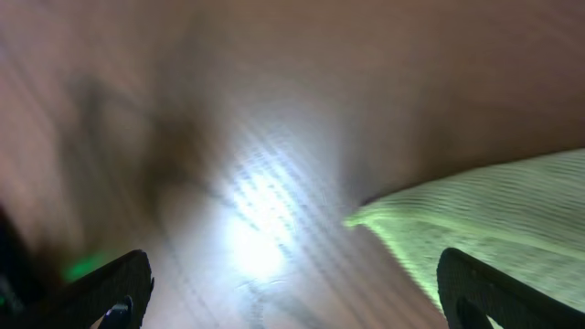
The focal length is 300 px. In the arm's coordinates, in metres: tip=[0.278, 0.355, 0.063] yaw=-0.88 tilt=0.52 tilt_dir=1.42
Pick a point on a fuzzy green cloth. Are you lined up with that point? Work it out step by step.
Fuzzy green cloth: at (503, 210)
Spot straight below the gripper: (338, 220)
Error right in the image ≈ 0.078 m
Error up in the image ≈ 0.012 m
Image right, in the arm's axes = (cos(yaw), sin(yaw)) = (cos(-0.88), sin(-0.88)) = (0.637, -0.771)
Image up, in the arm's axes = (-sin(yaw), cos(yaw)) = (0.771, 0.637)
Move = error right · image right + error up · image up = 0.078 · (0.637, -0.771) + 0.012 · (0.771, 0.637) = (0.059, -0.052) m
New position = tip + move = (0.278, 0.355) + (0.059, -0.052) = (0.337, 0.303) m
Distance to move = √(0.059² + (-0.052)²) = 0.079 m
Lined up (within 0.02 m)? 0.079 ≥ 0.02, so no
